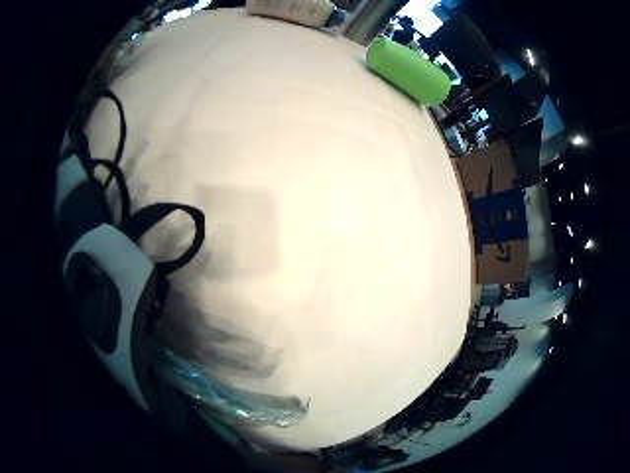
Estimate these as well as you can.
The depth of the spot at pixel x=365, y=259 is 65 millimeters.
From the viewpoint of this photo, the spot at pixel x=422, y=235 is 91 millimeters away.
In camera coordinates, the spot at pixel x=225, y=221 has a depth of 43 millimeters.
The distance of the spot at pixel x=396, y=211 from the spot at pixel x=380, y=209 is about 14 millimeters.
